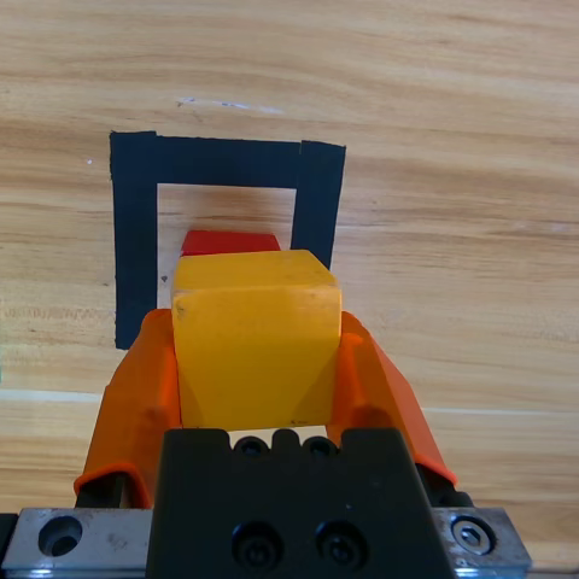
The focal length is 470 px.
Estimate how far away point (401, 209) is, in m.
0.22
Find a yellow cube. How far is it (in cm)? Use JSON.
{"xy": [257, 316], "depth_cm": 11.4}
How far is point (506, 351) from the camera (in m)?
0.24
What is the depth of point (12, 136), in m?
0.20
